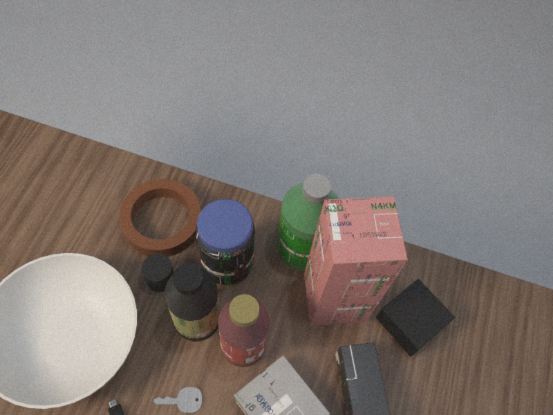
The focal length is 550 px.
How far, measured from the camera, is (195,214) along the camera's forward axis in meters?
0.721

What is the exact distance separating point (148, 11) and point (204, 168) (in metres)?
0.802

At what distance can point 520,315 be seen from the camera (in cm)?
70.5

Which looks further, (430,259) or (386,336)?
(430,259)

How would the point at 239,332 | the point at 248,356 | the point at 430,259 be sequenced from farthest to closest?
the point at 430,259, the point at 248,356, the point at 239,332

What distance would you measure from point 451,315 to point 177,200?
1.266ft

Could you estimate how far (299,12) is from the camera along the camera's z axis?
7.542ft

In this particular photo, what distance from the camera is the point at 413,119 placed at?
205.9cm

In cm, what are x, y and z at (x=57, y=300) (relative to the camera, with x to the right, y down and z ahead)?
(-26.8, 11.4, 67.3)

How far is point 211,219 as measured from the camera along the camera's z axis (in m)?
0.618

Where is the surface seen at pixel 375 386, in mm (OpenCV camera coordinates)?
(111, 201, 614)

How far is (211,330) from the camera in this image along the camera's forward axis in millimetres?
653

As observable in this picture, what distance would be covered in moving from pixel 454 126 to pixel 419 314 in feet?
5.063

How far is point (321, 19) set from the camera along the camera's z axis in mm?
2285

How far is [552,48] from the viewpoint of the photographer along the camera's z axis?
2.284 meters

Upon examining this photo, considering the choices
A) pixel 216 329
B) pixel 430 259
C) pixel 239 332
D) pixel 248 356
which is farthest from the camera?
pixel 430 259

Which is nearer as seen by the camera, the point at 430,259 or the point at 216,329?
the point at 216,329

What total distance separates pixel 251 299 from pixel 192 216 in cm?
20.4

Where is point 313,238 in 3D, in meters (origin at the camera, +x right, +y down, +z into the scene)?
(0.043, 0.036, 0.631)

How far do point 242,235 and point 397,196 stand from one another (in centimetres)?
136.3

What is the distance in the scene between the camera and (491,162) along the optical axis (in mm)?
1985

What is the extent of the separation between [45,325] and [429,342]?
0.469 metres
